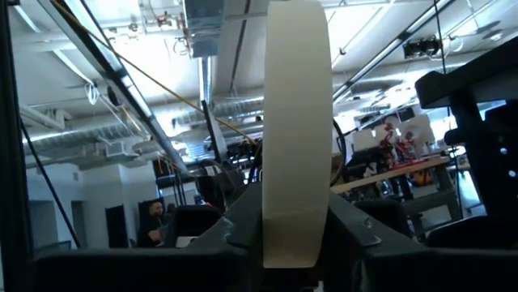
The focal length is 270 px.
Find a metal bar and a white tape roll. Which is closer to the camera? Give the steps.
Metal bar: pixel (14, 223), depth: about 46.7 cm
White tape roll: pixel (297, 135), depth: about 7.2 cm
Comparison: 7.2 < 46.7
Answer: white tape roll
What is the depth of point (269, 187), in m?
0.075
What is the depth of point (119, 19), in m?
2.958
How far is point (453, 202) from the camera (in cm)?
243.0
